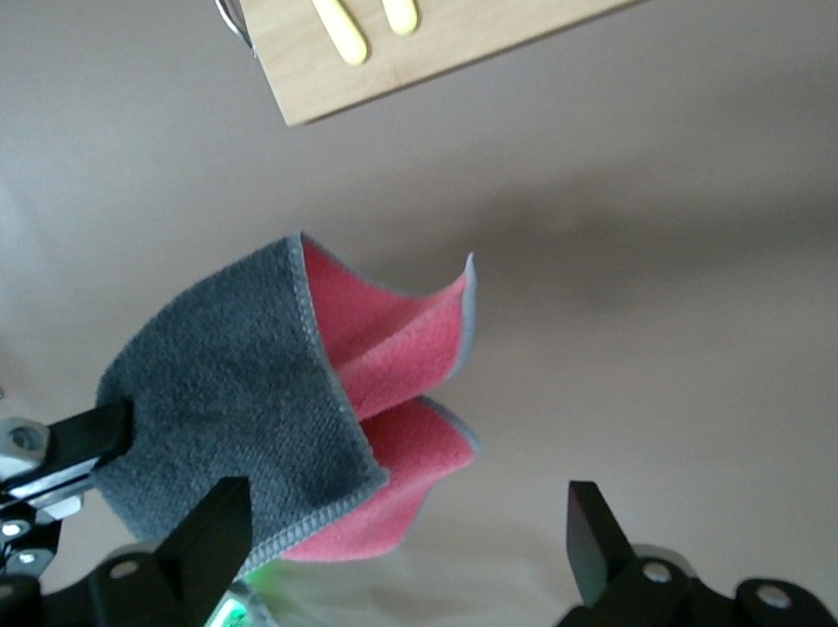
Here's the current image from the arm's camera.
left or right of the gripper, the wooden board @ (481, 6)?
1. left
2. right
2. right
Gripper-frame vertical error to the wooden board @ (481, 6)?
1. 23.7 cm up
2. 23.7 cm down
1. 23.7 cm up
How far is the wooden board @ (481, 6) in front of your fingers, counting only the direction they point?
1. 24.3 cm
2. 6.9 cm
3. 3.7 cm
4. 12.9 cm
1. 24.3 cm
